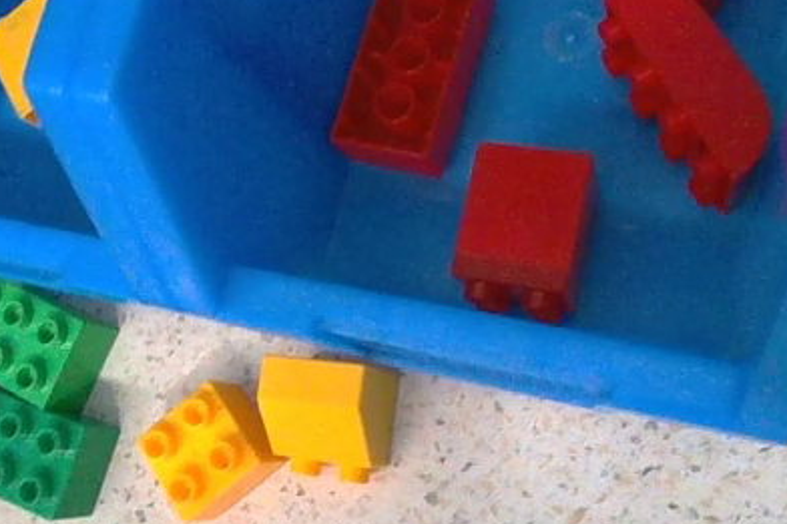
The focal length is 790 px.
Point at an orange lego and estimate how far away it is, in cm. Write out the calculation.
Pixel: (205, 448)
Edges: (176, 407), (243, 497)
Size in pixels = √((243 − 176)² + (497 − 407)²) = 112 px
Real size ≈ 3.5 cm
Depth = focal length × real size / size in pixels = 790 × 3.5 / 112 = 24.7 cm
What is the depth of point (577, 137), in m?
0.242
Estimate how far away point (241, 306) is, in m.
0.201
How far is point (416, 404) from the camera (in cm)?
24.3
